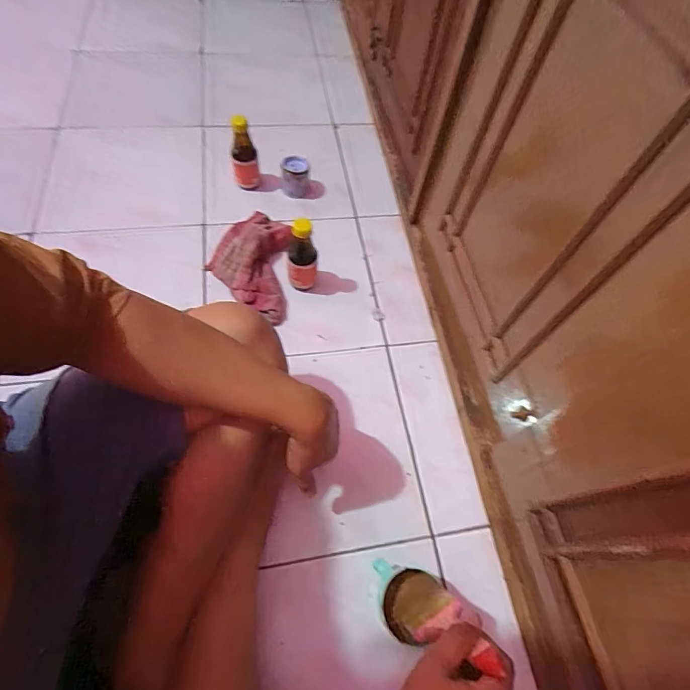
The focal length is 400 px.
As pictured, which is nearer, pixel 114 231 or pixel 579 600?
pixel 579 600

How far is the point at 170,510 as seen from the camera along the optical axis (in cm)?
41.5

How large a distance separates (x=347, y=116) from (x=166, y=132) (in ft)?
1.790

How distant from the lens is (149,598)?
0.392m

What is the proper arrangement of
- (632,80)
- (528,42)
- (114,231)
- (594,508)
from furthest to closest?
(114,231), (632,80), (528,42), (594,508)

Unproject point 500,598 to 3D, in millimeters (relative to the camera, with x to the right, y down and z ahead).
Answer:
(205, 335, 532)

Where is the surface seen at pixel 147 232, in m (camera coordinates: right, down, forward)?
(-0.397, -0.226, 0.809)

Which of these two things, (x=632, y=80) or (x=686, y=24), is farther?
(x=632, y=80)

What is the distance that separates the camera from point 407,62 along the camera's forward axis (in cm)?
96.3

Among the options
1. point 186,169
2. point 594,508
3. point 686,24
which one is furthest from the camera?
point 186,169

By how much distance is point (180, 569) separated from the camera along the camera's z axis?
417 millimetres

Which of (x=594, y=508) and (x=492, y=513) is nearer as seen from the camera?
(x=594, y=508)

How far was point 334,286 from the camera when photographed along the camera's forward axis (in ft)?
2.514

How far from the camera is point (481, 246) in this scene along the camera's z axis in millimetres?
831

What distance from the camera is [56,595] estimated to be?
1.163 ft

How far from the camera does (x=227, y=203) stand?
3.158ft

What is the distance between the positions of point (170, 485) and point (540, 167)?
719mm

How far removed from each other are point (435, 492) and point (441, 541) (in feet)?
0.213

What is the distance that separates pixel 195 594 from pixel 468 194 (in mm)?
624

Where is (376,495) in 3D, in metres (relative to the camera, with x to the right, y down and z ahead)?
(0.046, 0.218, 0.584)

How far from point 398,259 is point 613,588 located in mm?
611

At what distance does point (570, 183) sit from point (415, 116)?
318mm

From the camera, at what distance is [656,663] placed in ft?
1.077
